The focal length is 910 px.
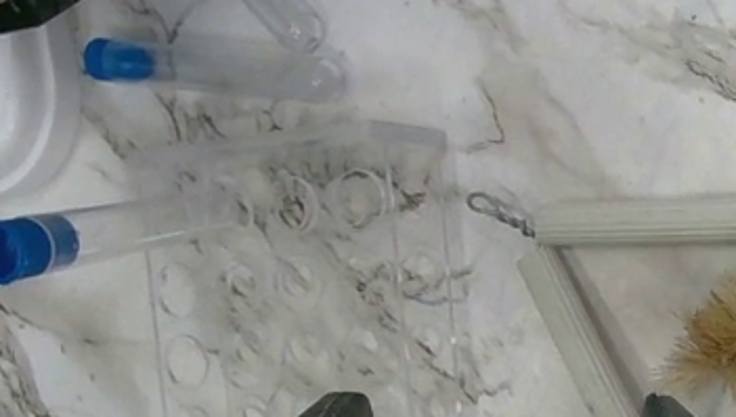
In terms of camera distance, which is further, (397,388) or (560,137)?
(397,388)

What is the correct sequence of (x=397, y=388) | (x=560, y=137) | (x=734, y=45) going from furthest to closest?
(x=397, y=388), (x=560, y=137), (x=734, y=45)

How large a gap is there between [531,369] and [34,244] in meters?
0.12

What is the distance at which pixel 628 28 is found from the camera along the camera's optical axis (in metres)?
0.22

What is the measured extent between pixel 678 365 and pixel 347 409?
0.11 m

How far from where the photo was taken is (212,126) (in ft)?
0.93

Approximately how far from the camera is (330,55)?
0.26 metres

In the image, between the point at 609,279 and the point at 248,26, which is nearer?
the point at 609,279

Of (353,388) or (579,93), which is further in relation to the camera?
(353,388)

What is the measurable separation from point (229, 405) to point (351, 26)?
0.12 meters

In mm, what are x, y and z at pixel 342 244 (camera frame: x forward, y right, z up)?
(261, -6, -10)

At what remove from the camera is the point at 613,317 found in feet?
0.72

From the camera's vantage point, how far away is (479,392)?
24.1cm

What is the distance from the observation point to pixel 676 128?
21.3 centimetres

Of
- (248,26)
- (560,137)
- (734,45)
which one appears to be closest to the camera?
(734,45)

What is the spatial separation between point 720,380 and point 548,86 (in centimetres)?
8.5

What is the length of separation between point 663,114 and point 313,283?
11.0cm

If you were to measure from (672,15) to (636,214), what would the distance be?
1.90 inches

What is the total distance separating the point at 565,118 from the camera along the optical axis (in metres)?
0.23

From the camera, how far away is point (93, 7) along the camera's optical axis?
0.31 meters

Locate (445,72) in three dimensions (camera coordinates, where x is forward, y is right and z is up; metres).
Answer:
(0.244, 0.021, 0.036)

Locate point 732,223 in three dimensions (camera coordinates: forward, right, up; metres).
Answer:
(0.202, 0.085, -0.003)

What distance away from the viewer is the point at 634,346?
218 mm
